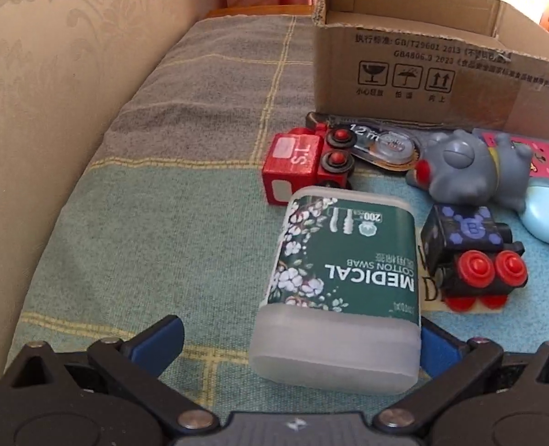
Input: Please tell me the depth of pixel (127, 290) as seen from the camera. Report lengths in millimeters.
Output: About 175 mm.
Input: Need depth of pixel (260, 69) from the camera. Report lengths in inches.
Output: About 12.0 in.
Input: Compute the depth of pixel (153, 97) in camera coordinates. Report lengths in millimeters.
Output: About 279 mm.
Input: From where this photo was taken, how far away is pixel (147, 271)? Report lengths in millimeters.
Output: About 182 mm.
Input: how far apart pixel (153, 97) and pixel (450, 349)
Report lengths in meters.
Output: About 0.293 m.
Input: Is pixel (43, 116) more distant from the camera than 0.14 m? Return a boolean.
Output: True
